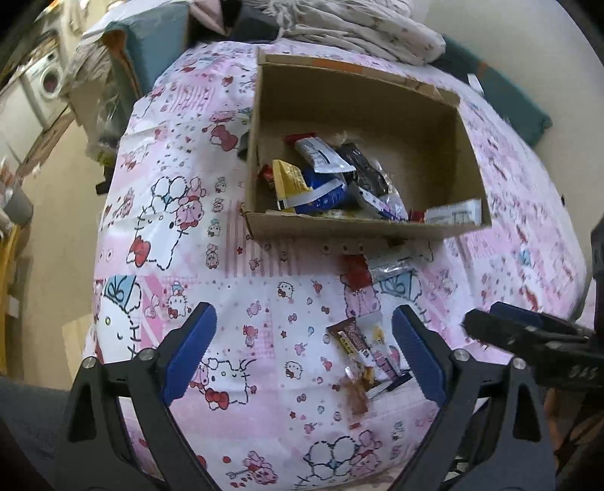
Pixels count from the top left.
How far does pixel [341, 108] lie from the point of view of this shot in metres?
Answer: Pixel [341, 108] sits about 0.281 m away.
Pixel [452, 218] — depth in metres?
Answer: Pixel [452, 218] sits about 0.247 m away.
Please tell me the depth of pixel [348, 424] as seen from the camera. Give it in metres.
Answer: Roughly 0.175 m from the viewpoint.
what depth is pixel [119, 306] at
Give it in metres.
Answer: Estimated at 0.195 m.
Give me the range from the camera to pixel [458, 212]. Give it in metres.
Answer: 0.242 m, roughly.
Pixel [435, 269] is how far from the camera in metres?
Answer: It's about 0.282 m away.
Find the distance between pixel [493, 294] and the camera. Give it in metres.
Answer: Pixel [493, 294] sits about 0.271 m away.
